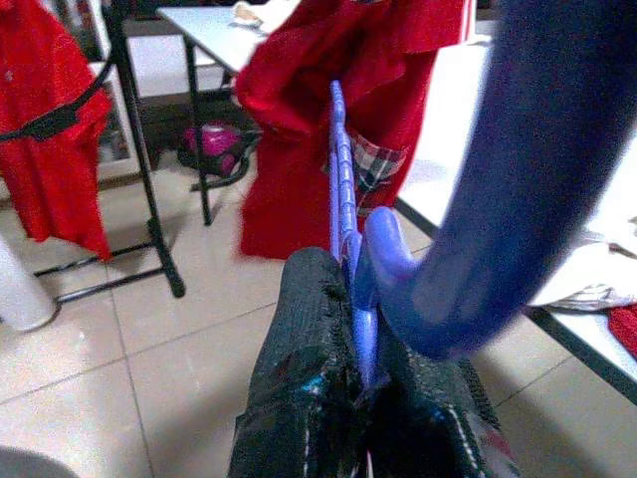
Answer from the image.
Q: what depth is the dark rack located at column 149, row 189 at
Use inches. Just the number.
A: 44
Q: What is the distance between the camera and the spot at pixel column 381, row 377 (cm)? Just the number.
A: 6
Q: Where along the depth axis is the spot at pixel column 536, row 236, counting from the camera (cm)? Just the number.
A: 7
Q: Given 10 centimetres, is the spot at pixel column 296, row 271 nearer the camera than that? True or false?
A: True.
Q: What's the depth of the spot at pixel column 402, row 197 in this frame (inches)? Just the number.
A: 16
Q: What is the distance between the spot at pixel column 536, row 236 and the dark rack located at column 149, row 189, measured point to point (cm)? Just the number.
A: 116
